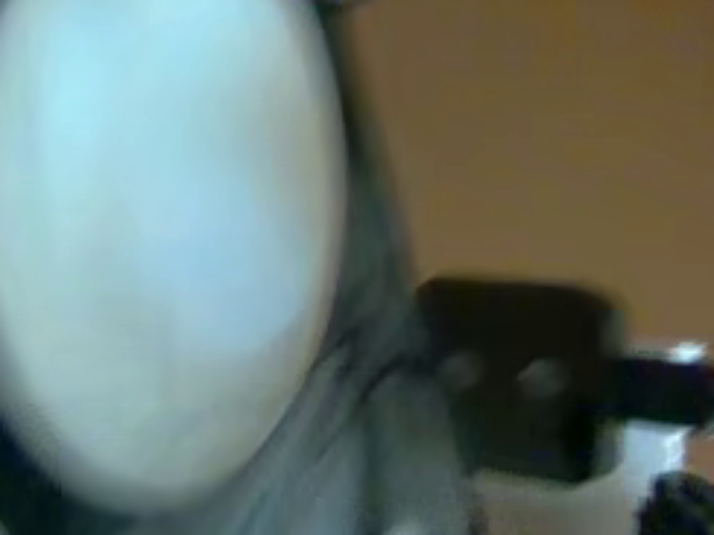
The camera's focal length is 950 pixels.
**Checking: how far is pixel x=294, y=475 from my camera right now?**
Roughly 11.3 cm

**In this picture, how far from the camera is pixel x=36, y=103?**
Roughly 7.8 cm

**Check if pixel x=598, y=375 is closer to camera than pixel x=478, y=77.**
Yes

**How much farther than pixel x=317, y=381 is pixel x=671, y=65 from the camera?**
Roughly 85.0 cm

**Pixel x=168, y=223 is how far from the camera?**
Roughly 9.2 cm

**Roughly how far is pixel x=478, y=77 from pixel x=317, y=381 in the actual scene?**
Roughly 87.8 cm

